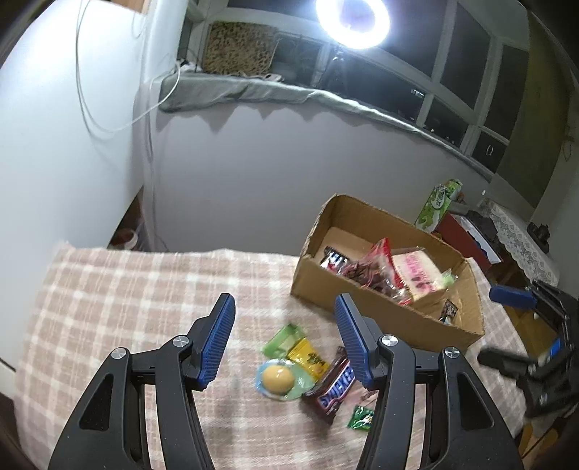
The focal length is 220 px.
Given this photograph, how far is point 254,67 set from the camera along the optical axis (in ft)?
2.95

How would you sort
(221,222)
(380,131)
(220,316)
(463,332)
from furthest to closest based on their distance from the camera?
(221,222)
(380,131)
(463,332)
(220,316)

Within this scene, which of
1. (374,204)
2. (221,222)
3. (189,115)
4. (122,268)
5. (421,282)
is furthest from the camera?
(374,204)

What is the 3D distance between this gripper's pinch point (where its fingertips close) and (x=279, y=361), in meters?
0.09

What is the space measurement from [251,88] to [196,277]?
19.27 inches

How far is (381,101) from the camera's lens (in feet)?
3.91

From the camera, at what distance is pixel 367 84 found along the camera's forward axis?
1.10m

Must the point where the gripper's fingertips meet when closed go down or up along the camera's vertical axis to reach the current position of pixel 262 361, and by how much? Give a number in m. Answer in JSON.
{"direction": "down", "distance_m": 0.078}

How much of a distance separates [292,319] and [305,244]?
0.264ft

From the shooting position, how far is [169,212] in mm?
666

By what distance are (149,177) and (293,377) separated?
661 millimetres

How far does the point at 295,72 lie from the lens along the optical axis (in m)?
0.91

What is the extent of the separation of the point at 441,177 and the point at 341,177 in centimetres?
49.8

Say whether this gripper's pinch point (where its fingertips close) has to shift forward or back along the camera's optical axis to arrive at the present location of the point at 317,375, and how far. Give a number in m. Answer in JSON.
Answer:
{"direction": "forward", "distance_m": 0.046}

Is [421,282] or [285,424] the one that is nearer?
[285,424]

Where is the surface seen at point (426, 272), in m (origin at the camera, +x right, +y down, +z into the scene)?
(0.197, 0.044, 0.264)

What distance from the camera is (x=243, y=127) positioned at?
53.9 centimetres

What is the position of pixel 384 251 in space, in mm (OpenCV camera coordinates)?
(102, 11, 214)

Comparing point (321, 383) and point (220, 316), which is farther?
point (321, 383)

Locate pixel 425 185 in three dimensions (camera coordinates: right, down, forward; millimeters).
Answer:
(583, -231, 776)

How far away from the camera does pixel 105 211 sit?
1.197 feet

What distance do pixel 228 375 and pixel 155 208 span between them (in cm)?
64.9

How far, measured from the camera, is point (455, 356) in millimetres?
56

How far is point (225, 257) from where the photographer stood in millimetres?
270

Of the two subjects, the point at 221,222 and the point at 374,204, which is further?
the point at 374,204

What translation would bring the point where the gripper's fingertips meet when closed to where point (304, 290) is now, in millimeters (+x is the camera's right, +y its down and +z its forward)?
(21, 19, 106)

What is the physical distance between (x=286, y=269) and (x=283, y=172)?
17.49 inches
